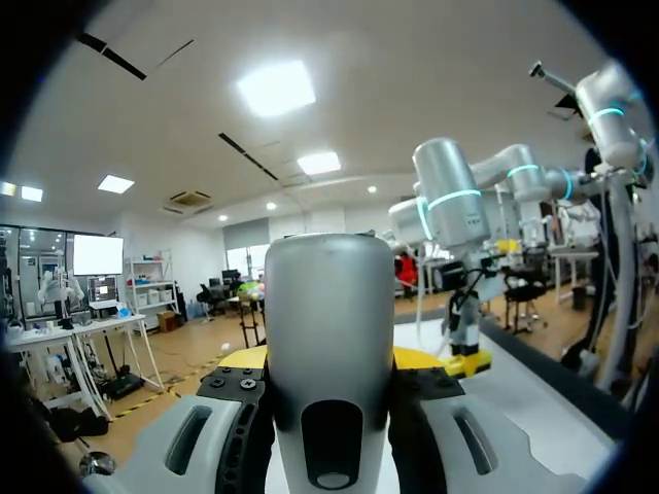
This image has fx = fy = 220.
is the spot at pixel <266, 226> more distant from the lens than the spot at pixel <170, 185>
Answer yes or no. yes
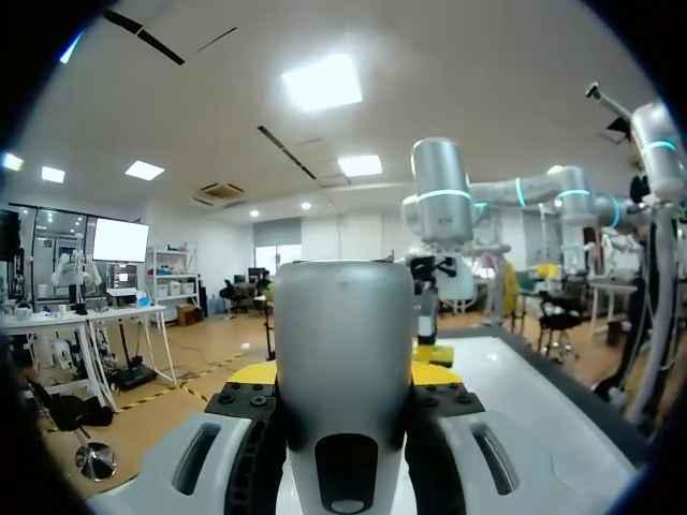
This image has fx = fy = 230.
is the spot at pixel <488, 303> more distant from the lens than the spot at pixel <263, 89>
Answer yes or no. yes
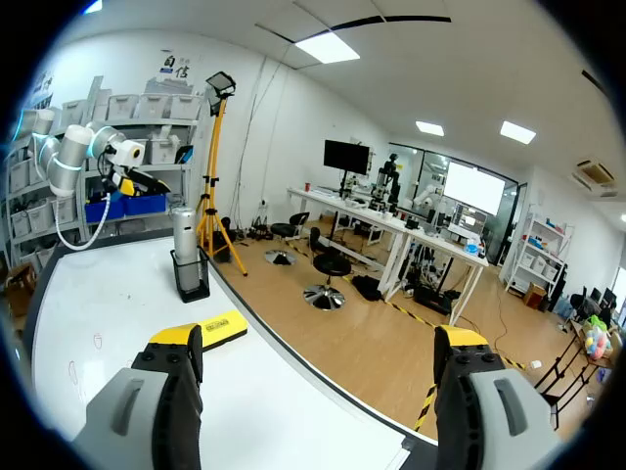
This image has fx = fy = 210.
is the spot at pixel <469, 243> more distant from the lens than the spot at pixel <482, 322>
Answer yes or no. no
